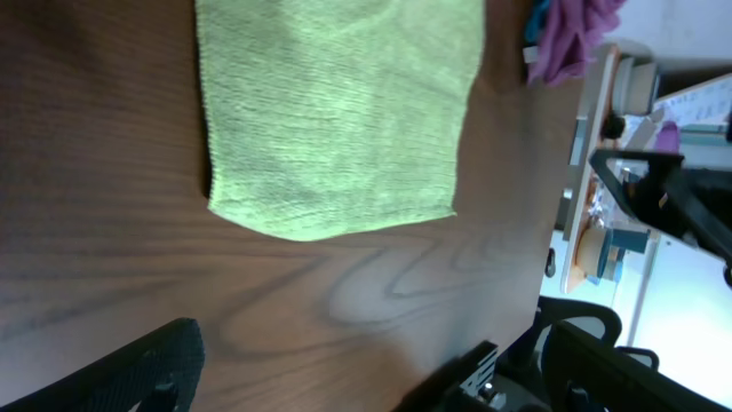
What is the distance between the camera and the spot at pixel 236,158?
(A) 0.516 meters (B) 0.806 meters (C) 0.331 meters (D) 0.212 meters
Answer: (D) 0.212 meters
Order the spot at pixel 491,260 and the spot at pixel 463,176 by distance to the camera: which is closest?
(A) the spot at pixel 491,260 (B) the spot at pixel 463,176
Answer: (B) the spot at pixel 463,176
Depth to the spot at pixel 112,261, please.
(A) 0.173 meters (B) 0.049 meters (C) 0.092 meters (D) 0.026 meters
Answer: (A) 0.173 meters
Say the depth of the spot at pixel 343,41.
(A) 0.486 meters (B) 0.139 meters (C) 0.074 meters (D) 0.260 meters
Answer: (D) 0.260 meters
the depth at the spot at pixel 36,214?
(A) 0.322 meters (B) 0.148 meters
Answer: (B) 0.148 meters
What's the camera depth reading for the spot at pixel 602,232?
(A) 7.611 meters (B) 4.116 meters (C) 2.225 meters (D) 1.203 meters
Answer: (D) 1.203 meters
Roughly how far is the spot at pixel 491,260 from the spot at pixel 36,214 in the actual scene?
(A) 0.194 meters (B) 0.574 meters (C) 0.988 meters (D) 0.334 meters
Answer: (B) 0.574 meters
